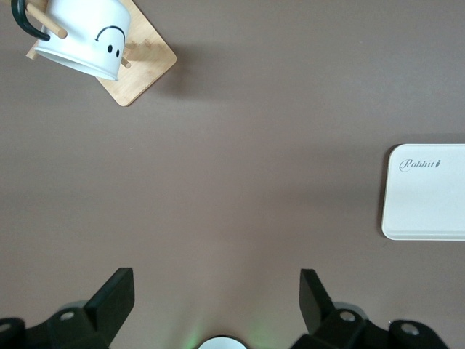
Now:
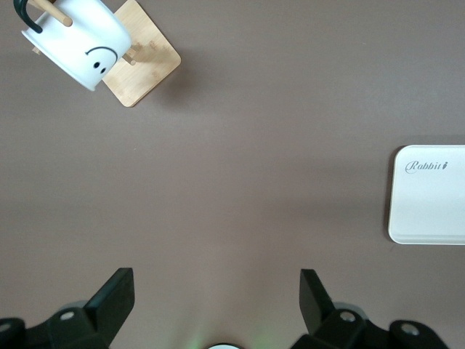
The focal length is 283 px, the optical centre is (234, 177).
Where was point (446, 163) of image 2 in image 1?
[439, 161]
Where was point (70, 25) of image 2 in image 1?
[65, 36]
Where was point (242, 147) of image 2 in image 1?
[238, 146]
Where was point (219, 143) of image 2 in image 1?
[216, 142]
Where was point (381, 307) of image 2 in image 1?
[373, 300]
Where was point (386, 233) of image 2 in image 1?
[379, 229]
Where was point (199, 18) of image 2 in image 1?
[194, 16]
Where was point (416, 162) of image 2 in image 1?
[410, 160]
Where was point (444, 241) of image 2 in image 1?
[435, 237]
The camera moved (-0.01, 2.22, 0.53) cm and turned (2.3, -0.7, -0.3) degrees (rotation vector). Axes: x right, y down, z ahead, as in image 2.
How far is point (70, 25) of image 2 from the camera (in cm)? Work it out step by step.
In image 1: (65, 36)
Lens distortion: small
Without the rotation = (65, 36) rotated by (-2.3, 0.7, 0.3) degrees = (73, 50)
Parallax in y = 50 - 25 = 25 px
Pixels from centre = 50 - 177 = -127 px
Depth = (focal length * move down - pixels from centre * move ahead) / parallax = (283 * 2.22 - (-127) * 0.53) / 25 = (628.26 - (-67.31)) / 25 = 695.57 / 25 = 27.8 cm
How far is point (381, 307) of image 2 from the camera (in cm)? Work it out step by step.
In image 1: (373, 300)
Lens distortion: small
Without the rotation = (373, 300) rotated by (-2.3, 0.7, 0.3) degrees = (379, 315)
Parallax in y = 315 - 307 = 8 px, too small to triangulate
Depth by eye ≈ 66.3 cm
